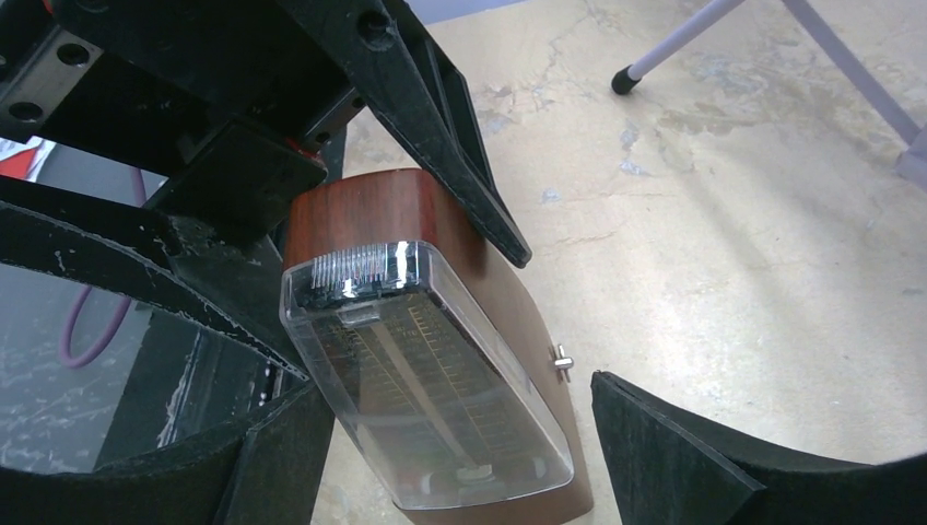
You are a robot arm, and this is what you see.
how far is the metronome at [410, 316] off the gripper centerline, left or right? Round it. Best guess: 0.01 meters left.
